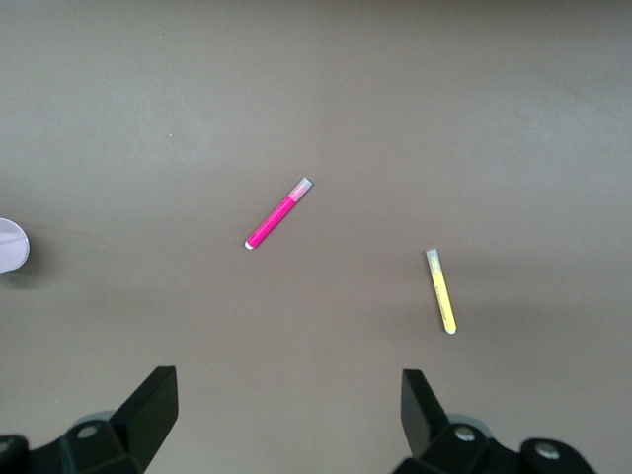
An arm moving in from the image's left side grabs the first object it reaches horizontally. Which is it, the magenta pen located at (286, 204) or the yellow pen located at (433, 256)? the magenta pen
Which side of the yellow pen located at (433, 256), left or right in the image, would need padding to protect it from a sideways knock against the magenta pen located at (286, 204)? left
